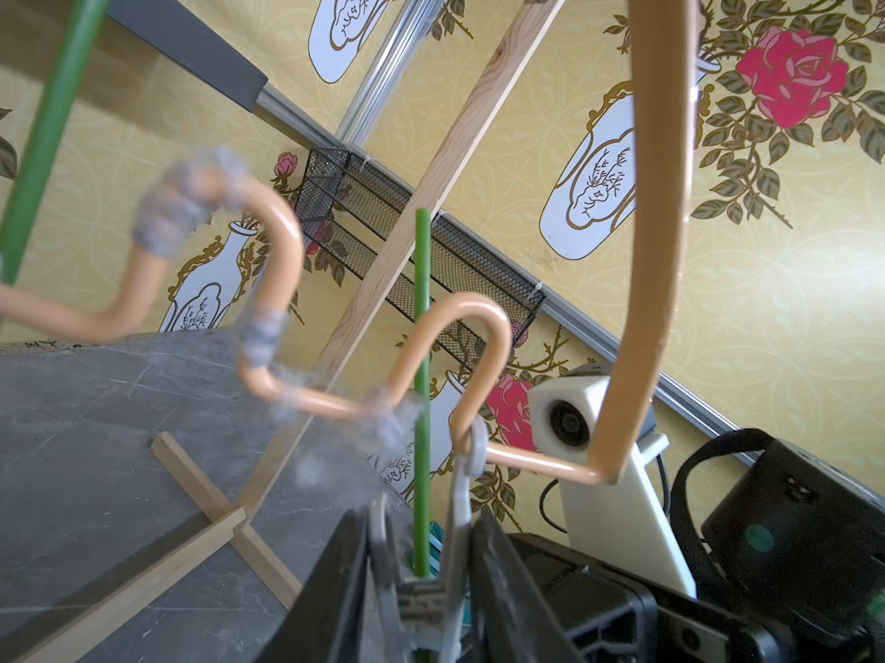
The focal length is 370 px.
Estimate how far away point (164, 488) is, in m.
0.409
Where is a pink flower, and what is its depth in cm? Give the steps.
Location: (791, 70)
Edge pixels: (759, 39), (830, 105)
Apparent span = √((830 − 759)² + (105 − 39)²) = 97 px
Real span ≈ 12.5 cm
Depth = focal length × real span ÷ apparent span = 370 × 12.5 ÷ 97 = 47.7 cm
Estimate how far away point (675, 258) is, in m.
0.079
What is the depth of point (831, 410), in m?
0.505
